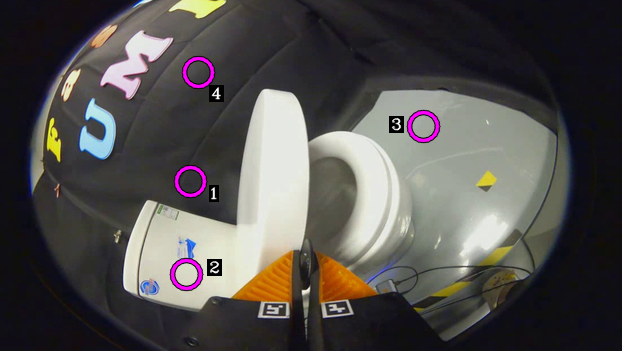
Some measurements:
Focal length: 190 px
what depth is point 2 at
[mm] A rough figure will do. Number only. 291
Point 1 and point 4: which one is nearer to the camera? point 4
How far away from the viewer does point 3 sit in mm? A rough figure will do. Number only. 606
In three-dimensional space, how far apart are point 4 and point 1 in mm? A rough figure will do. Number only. 615
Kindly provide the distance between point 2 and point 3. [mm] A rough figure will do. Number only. 918
